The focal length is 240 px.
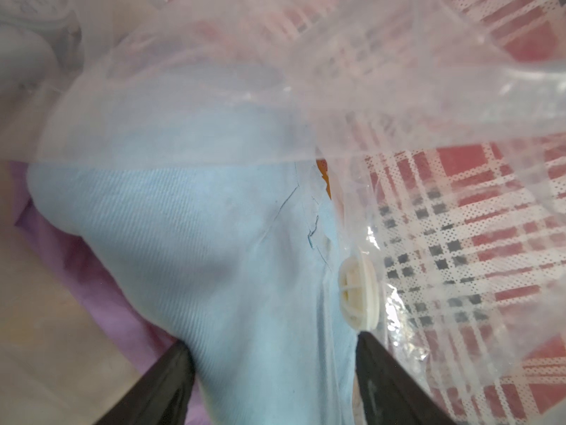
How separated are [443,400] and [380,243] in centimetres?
35.7

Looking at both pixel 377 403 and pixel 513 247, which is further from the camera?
pixel 513 247

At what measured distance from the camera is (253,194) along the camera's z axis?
0.481 ft

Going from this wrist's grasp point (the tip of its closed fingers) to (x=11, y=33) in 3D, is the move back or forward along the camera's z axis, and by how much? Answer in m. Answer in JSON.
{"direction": "forward", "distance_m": 0.044}

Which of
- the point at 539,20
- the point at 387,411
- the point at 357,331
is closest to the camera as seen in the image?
the point at 387,411

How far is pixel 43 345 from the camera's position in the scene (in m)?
0.146

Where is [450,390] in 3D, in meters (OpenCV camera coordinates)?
(0.376, 0.376, 0.555)

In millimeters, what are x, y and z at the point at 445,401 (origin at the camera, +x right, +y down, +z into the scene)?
(369, 403, 562)

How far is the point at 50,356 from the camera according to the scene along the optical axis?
0.147m

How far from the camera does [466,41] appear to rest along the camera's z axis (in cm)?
47.9

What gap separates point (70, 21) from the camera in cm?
17.3

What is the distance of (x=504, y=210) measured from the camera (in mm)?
480

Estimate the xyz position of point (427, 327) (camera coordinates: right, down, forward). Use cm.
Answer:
(33.0, 24.7, 56.3)

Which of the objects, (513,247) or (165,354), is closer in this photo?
(165,354)

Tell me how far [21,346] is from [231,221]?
0.151m

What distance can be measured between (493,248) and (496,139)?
200mm

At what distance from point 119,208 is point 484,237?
626 millimetres

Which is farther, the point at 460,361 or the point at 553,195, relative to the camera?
the point at 460,361

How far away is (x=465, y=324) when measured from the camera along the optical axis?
1.739 ft

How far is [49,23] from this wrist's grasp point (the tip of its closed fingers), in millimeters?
244

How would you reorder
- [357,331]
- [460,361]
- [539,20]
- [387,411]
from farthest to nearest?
[460,361]
[539,20]
[357,331]
[387,411]

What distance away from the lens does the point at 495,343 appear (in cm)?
51.0

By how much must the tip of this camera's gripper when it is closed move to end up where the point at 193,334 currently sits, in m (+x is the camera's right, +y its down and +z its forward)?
(-0.031, -0.006, -0.005)

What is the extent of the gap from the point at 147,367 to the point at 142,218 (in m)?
0.126

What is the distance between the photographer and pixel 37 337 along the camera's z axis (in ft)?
0.475

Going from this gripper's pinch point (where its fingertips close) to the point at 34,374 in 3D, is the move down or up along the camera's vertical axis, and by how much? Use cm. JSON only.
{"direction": "down", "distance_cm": 4.2}
